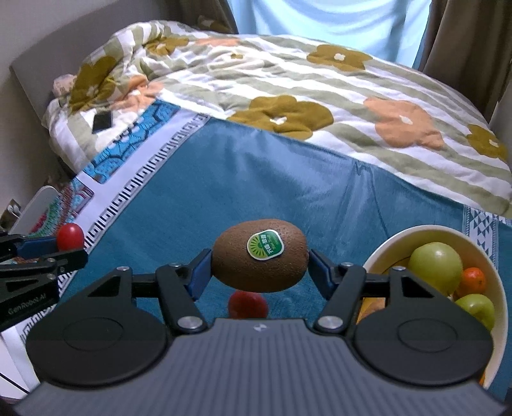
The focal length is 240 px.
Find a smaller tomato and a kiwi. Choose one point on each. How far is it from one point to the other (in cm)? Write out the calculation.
Smaller tomato: at (70, 234), depth ≈ 15.8 cm
Kiwi: at (233, 266), depth ≈ 12.1 cm
Difference in the image plane ≈ 15.2 cm
Depth difference = 15.8 - 12.1 = 3.7 cm
Straight-line distance = √(difference in the image plane² + depth difference²) = √(15.2² + 3.7²) = 15.6 cm
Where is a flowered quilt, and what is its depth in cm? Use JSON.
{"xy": [356, 104], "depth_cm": 66.7}
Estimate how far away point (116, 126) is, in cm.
68.3
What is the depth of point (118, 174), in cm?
29.0
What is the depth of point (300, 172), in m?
0.276
